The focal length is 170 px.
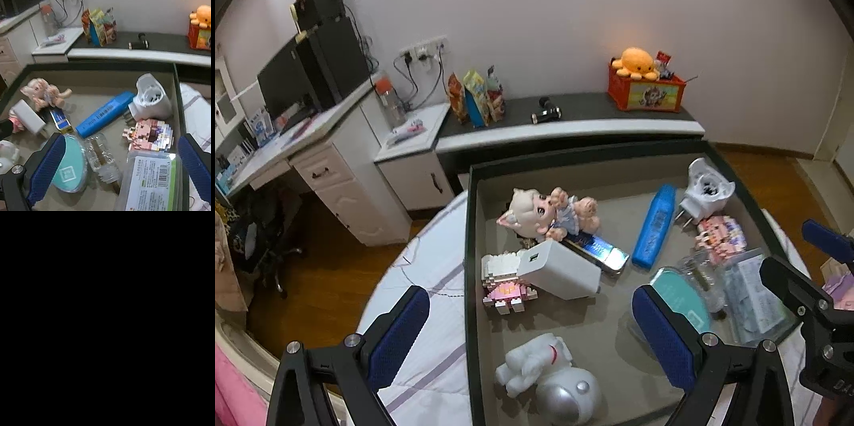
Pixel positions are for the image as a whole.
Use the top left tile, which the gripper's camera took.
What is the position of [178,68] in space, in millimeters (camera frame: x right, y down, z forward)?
(429, -212, 890)

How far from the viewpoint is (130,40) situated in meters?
1.039

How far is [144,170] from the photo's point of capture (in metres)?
0.160

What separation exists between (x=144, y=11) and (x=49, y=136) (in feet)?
3.609

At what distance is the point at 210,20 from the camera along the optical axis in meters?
0.728

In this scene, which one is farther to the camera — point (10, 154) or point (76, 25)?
point (76, 25)

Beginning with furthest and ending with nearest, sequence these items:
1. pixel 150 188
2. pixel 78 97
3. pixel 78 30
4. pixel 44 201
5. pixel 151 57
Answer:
pixel 78 30 > pixel 151 57 > pixel 78 97 > pixel 44 201 > pixel 150 188

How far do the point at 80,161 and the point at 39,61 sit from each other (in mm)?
1124

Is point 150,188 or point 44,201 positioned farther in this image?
point 44,201

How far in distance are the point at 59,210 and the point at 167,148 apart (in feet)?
0.499

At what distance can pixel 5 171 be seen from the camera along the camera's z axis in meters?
0.173

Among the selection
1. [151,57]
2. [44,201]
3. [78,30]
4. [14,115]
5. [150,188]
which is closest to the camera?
[150,188]

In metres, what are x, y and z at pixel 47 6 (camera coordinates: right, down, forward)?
(-0.474, -0.746, 1.065)

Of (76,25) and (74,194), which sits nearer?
(74,194)

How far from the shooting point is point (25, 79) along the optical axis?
29.9 cm

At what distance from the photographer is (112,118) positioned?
0.805 ft

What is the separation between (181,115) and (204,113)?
85mm

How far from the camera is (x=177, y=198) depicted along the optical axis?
132 mm

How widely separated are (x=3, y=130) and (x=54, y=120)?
0.355 feet

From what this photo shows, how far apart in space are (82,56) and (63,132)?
851mm

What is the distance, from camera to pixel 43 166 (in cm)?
8.0

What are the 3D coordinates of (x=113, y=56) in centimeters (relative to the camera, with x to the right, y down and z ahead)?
(4.6, -28.7, 94.2)

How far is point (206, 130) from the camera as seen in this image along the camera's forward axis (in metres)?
0.208
